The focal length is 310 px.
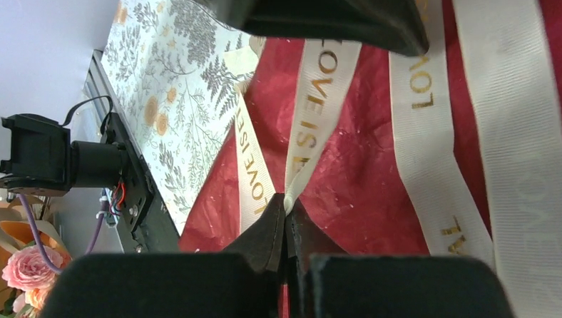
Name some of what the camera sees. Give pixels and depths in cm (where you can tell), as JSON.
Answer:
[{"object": "ribbon strand", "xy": [314, 103]}, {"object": "black base rail", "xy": [129, 202], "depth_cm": 41.4}]

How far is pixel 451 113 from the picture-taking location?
0.13 metres

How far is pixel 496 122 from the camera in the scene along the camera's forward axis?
11.8 centimetres

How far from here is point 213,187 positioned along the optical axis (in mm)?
231

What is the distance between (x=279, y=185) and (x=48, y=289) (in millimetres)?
574

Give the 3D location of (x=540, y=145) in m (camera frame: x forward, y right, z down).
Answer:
(0.108, 0.094, -0.005)

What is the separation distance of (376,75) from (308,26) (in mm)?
56

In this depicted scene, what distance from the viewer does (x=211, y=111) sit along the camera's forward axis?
12.37 inches

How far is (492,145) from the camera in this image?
11.8 cm

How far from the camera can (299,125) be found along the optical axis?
0.16 meters

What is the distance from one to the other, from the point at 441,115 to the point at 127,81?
1.549 ft

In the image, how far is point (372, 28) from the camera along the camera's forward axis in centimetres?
11.4

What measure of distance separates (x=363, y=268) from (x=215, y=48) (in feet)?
1.06

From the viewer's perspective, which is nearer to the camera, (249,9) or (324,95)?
(249,9)

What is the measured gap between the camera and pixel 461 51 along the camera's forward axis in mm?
129

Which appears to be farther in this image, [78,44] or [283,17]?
[78,44]

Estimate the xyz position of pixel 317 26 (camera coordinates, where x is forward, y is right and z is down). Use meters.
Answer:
(0.117, 0.014, -0.050)
